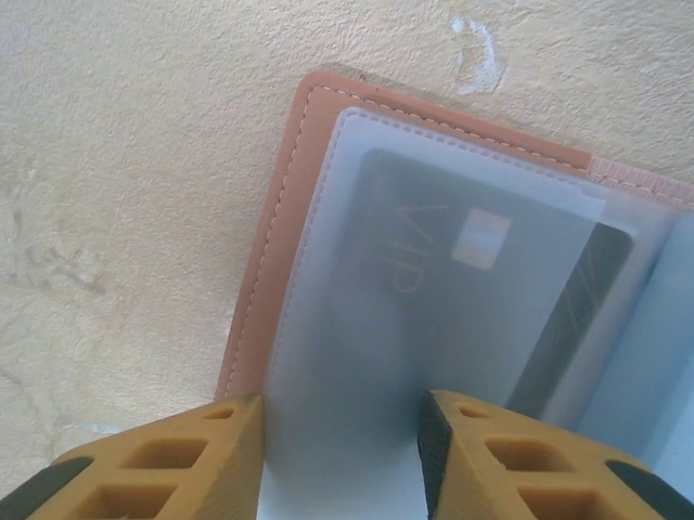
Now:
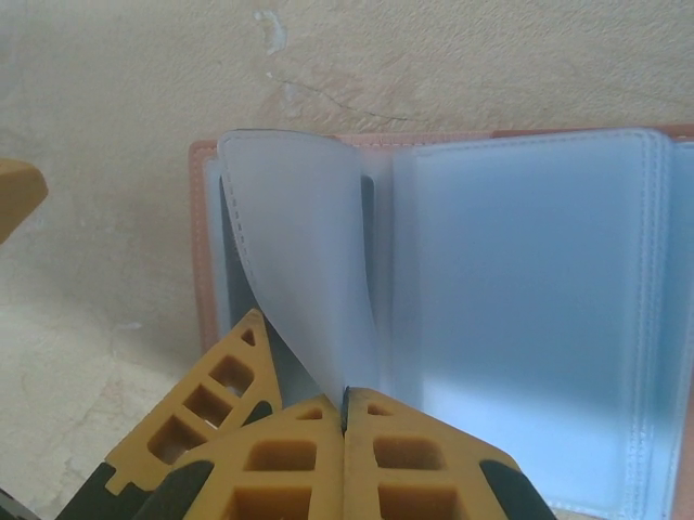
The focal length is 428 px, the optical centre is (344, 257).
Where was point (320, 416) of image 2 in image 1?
on the gripper
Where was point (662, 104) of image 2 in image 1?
out of view
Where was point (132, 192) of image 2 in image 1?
[142, 234]
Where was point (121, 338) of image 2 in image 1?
[75, 441]
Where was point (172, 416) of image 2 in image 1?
moved
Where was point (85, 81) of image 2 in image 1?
[76, 26]
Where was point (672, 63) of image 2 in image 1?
out of view
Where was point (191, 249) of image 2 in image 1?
[238, 346]
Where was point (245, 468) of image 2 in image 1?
on the gripper
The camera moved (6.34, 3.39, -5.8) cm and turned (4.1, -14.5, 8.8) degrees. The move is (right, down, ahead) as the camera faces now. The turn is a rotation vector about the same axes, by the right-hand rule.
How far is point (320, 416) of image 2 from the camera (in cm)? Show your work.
In image 1: it moves with the camera, so can't triangulate
Depth ≈ 8.1 cm
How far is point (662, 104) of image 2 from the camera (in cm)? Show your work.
In image 1: out of view, so can't triangulate
Depth ≈ 9.9 cm
